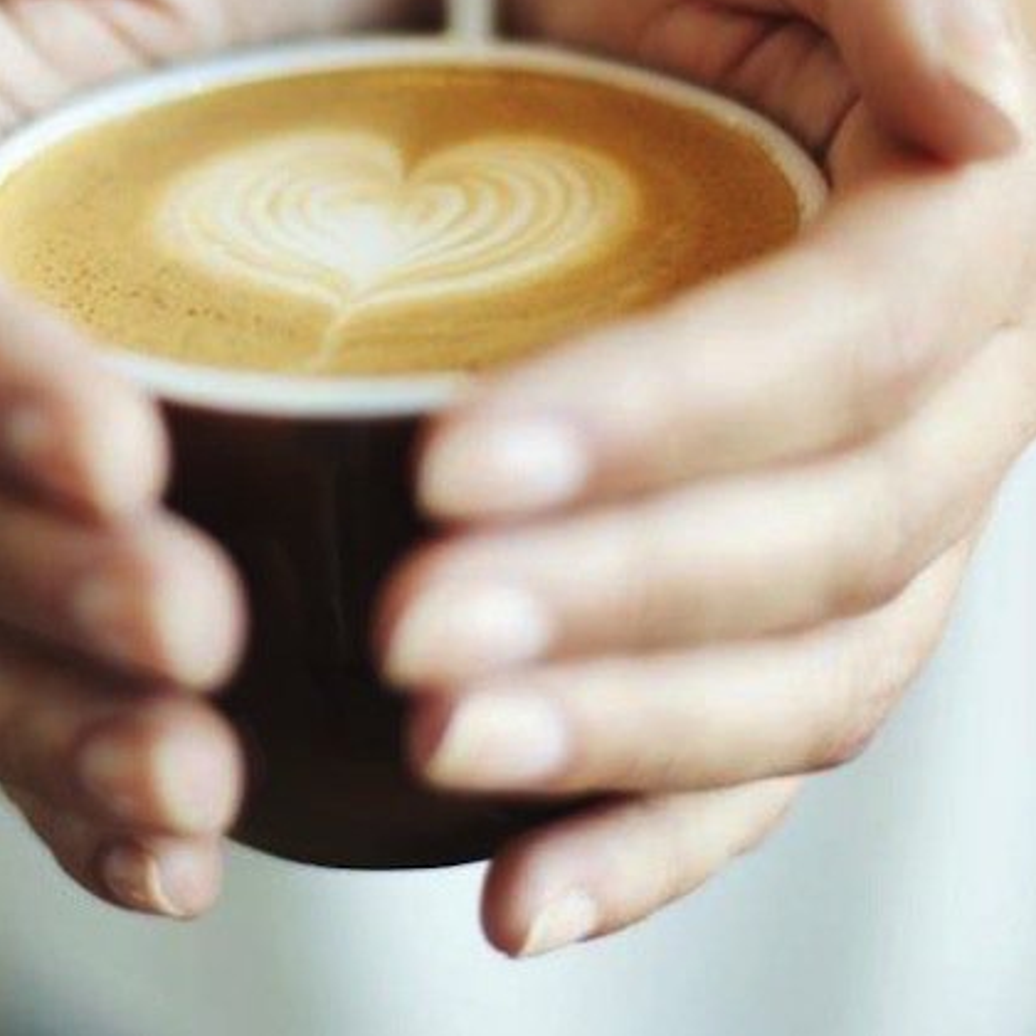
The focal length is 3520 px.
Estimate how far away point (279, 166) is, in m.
0.43
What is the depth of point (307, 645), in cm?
36.1
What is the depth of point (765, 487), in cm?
35.6
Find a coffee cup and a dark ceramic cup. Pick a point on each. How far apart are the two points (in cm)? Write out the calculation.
Coffee cup: at (356, 334), depth: about 38.7 cm
Dark ceramic cup: at (324, 501), depth: about 35.8 cm
Difference across the image: about 1.8 cm
Depth difference = 38.7 - 35.8 = 2.9 cm
Distance = sqrt(difference across the image^2 + depth difference^2) = sqrt(1.8^2 + 2.9^2) = 3.4 cm
